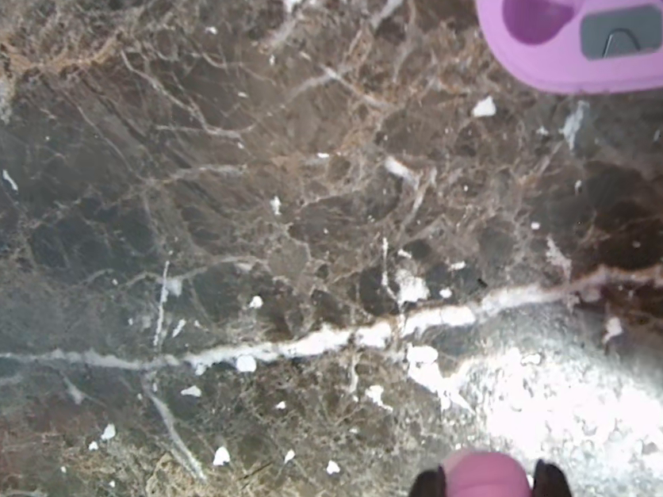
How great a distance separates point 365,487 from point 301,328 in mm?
49

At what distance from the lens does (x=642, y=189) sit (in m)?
0.108

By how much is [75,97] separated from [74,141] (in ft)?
0.047

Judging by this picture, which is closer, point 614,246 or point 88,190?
point 614,246

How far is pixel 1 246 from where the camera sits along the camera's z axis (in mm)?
253

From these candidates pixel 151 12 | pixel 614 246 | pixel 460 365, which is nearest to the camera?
pixel 614 246

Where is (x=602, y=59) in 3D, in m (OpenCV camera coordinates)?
(0.052, -0.034, 0.092)

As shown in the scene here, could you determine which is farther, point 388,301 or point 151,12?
point 151,12

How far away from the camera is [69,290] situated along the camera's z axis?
0.235m

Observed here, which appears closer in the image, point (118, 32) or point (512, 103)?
point (512, 103)

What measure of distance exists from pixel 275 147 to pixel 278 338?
5.6cm

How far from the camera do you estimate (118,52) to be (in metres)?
0.196

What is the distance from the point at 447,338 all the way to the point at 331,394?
0.044 meters

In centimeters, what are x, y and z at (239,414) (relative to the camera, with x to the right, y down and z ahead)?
(-2.6, 5.1, 19.8)

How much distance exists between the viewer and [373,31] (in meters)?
0.140

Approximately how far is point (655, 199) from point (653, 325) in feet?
0.093

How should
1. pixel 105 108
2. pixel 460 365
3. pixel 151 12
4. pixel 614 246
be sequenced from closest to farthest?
pixel 614 246 → pixel 460 365 → pixel 151 12 → pixel 105 108

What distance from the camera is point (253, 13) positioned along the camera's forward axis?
16.1 centimetres

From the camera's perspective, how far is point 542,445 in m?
0.137

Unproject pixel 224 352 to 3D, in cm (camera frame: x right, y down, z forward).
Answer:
(-3.1, 3.1, 19.6)

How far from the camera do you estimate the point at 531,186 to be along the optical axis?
12.4 cm

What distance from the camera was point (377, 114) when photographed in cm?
14.5

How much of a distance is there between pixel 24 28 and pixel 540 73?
0.629ft
